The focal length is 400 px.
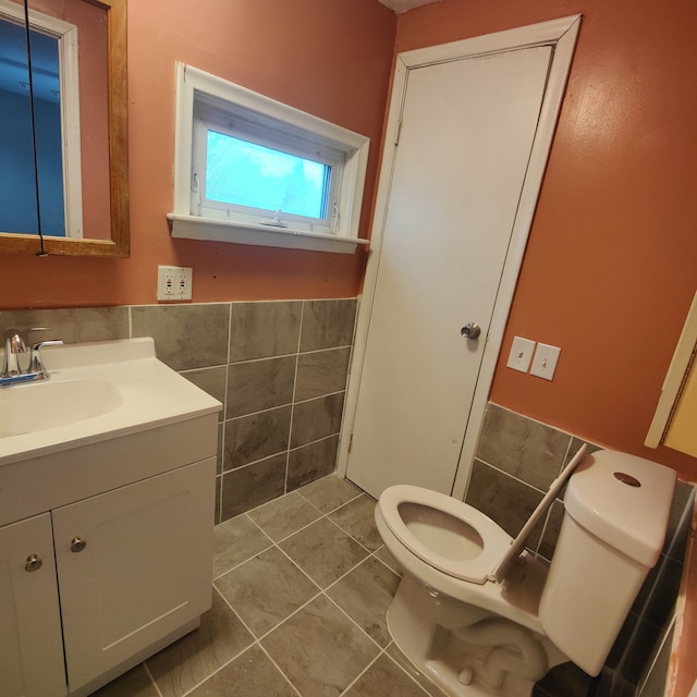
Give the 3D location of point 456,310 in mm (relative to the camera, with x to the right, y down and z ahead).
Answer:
(432, -150, 1596)

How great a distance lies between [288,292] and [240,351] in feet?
1.03

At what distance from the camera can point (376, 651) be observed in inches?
50.8

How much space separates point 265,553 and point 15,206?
141 cm

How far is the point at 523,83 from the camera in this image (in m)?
1.35

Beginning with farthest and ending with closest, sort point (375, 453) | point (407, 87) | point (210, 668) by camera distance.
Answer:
point (375, 453)
point (407, 87)
point (210, 668)

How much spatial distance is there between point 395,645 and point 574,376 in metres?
1.07

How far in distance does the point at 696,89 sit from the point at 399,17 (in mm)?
1143

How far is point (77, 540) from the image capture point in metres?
0.88

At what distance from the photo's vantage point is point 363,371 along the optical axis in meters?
1.97

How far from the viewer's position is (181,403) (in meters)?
1.01

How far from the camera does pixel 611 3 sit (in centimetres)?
118

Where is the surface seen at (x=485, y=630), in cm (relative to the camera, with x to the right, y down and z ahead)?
(40, 82, 116)

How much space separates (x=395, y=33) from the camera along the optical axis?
167cm

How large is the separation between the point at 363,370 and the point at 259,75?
1.26m

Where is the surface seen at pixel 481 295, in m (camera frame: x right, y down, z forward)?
(0.51, -0.20, 1.52)

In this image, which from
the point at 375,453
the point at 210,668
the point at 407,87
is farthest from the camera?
the point at 375,453

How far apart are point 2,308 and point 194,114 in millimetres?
813

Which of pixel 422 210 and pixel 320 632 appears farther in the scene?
pixel 422 210

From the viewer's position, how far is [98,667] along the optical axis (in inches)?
39.9

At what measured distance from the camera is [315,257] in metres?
1.71

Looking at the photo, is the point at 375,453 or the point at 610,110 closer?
the point at 610,110
